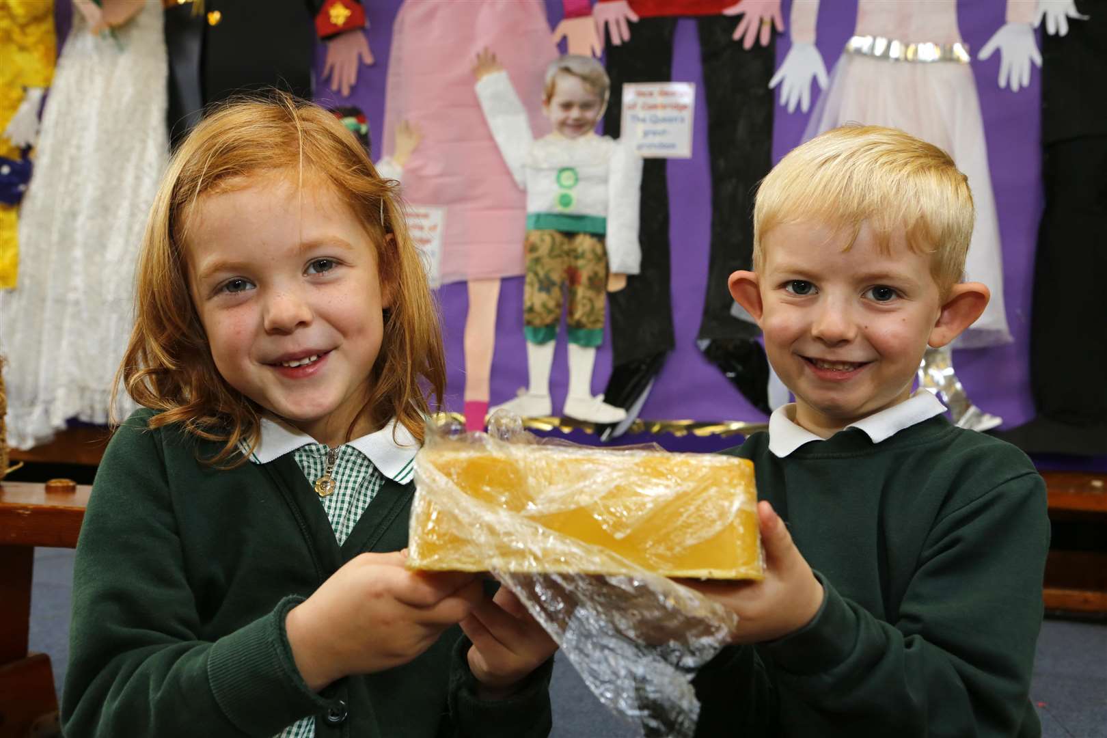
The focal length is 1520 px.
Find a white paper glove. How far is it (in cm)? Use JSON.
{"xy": [799, 75], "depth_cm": 220.5}
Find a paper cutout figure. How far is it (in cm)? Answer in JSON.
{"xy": [567, 221], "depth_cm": 228.5}
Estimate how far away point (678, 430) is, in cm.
227.2
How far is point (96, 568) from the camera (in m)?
1.14
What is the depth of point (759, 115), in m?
2.22
